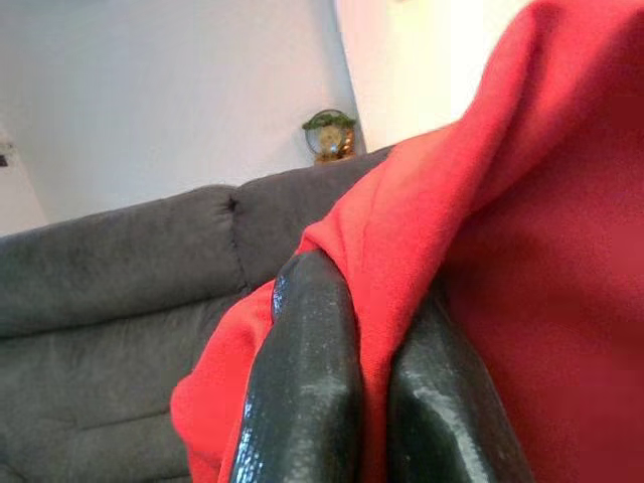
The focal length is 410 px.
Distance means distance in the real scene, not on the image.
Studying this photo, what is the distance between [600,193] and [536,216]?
0.45 inches

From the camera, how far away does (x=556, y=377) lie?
0.259 feet

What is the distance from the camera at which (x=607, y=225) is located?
7.3 cm

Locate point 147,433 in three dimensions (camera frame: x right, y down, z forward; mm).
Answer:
(-335, 366, 766)

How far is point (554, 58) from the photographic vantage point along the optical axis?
0.064 meters

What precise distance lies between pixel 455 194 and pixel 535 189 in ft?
0.075

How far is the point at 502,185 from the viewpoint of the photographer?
6.7 centimetres

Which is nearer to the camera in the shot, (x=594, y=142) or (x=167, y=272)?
(x=594, y=142)

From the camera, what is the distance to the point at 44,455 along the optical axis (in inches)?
31.05

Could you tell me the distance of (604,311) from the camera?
2.93 inches

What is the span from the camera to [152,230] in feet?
2.509

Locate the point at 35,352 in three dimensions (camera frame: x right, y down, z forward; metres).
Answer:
(-0.581, 0.228, 0.818)

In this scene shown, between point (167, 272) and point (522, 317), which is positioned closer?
point (522, 317)

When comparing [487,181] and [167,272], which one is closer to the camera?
[487,181]

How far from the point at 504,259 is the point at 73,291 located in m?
0.885

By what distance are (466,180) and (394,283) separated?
0.019m

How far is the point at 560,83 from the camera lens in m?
0.062

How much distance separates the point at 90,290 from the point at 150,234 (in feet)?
0.542

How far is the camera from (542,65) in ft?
0.210

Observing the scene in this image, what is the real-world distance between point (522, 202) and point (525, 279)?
0.015 m

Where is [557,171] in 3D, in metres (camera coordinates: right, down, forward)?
(0.041, -0.012, 0.072)
